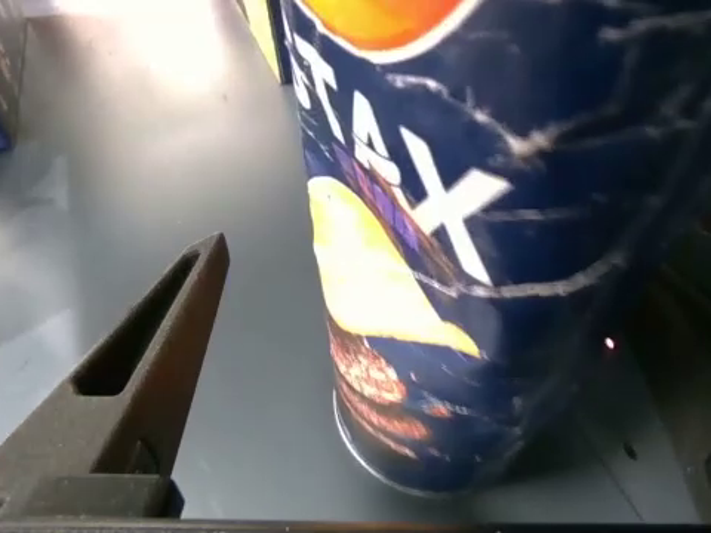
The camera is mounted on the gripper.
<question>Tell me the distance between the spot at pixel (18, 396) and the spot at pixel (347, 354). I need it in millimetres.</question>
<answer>Approx. 136 millimetres</answer>
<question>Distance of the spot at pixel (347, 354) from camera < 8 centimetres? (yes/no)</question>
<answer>No</answer>
